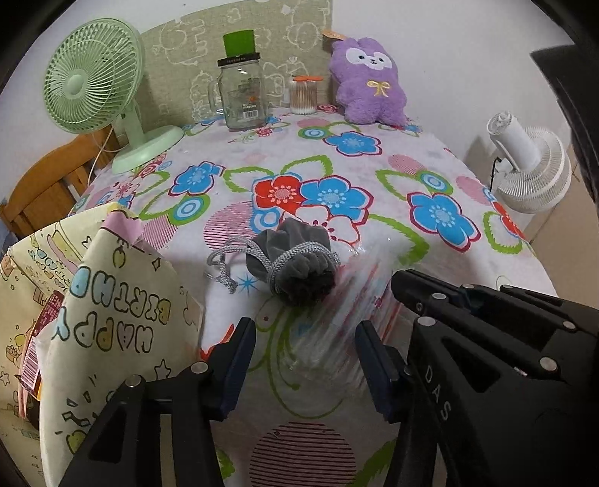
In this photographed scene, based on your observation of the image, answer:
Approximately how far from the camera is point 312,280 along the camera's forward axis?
0.126 meters

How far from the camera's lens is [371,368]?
7.4 centimetres

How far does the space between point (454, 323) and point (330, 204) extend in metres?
0.162

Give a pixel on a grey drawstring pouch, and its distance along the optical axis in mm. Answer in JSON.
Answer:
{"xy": [297, 266], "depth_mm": 126}

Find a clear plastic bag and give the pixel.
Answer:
(331, 321)

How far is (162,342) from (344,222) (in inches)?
6.41

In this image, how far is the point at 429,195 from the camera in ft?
0.729

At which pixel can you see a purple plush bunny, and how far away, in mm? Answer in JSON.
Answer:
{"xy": [367, 82], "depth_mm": 326}

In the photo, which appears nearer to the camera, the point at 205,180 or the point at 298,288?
the point at 298,288

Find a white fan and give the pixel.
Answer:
(529, 165)

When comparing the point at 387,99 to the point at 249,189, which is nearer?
the point at 249,189

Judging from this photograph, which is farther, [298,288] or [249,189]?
[249,189]

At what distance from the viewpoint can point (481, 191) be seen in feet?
0.769

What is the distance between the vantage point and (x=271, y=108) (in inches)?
17.98

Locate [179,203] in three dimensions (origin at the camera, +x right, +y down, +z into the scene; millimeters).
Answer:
(-135, -48, 237)

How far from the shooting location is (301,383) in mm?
114

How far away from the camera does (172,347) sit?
9.7 cm

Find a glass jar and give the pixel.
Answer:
(244, 93)

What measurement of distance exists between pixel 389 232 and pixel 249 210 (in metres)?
0.128

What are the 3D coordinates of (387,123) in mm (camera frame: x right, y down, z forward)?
(159, -223, 368)

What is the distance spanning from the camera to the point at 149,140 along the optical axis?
1.208ft

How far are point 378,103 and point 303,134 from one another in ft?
0.492

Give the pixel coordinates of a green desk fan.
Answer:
(96, 82)
